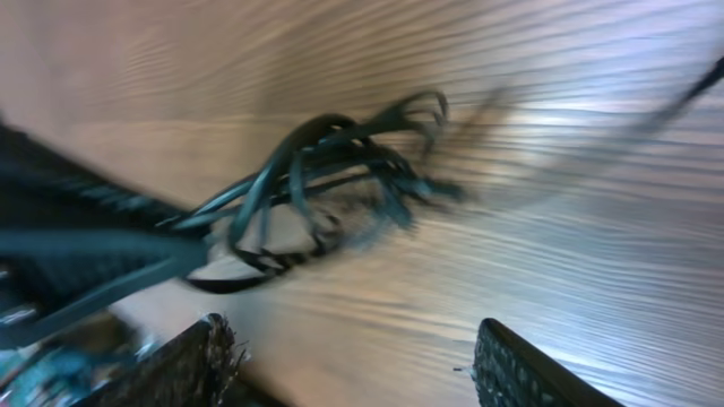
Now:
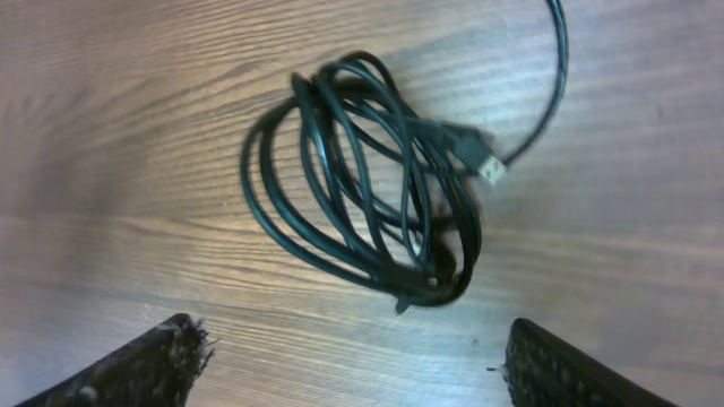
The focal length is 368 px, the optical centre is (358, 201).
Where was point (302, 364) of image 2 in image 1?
[459, 262]
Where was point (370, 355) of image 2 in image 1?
[542, 257]
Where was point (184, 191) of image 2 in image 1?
[343, 82]
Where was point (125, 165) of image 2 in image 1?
[284, 61]
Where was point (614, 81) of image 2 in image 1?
out of view
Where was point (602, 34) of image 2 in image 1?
out of view
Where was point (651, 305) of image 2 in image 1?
out of view
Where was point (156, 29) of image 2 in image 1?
out of view
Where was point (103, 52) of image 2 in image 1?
out of view
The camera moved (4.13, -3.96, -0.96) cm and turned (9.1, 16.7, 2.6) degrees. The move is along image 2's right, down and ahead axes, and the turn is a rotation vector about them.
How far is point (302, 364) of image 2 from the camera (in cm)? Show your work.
In image 1: (459, 262)
Lens distortion: small
With the camera's turn undone = (459, 262) rotated by (-9.1, -16.7, -2.6) degrees = (355, 319)
Disparity in x = 355 − 302 = 53 px
Pixels from centre = 355 − 358 = -3 px
Depth = (focal length × move right − pixels from centre × move ahead) ÷ disparity = (368 × 4.13 − (-3) × (-0.96)) ÷ 53 = (1519.84 − 2.88) ÷ 53 = 1516.96 ÷ 53 = 28.6 cm
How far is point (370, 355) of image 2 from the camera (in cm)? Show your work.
In image 1: (542, 257)
Lens distortion: small
With the camera's turn undone = (542, 257) rotated by (-9.1, -16.7, -2.6) degrees = (429, 305)
Disparity in x = 429 − 370 = 59 px
Pixels from centre = 429 − 358 = 71 px
Depth = (focal length × move right − pixels from centre × move ahead) ÷ disparity = (368 × 4.13 − 71 × (-0.96)) ÷ 59 = (1519.84 − (-68.16)) ÷ 59 = 1588 ÷ 59 = 26.9 cm
